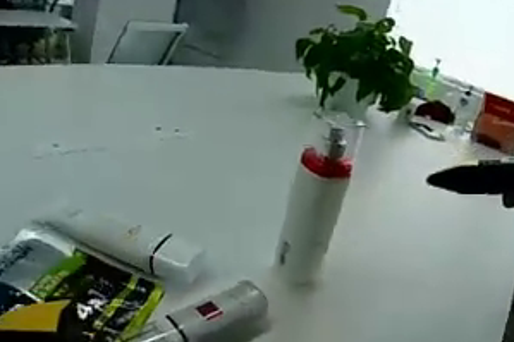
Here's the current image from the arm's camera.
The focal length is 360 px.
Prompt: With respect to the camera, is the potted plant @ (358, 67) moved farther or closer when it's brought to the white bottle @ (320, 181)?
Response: Closer

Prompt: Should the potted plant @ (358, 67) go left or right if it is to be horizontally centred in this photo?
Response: Left

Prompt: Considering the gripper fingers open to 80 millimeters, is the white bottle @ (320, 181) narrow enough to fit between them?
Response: Yes

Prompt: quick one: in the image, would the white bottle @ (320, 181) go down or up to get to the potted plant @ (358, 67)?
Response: Up

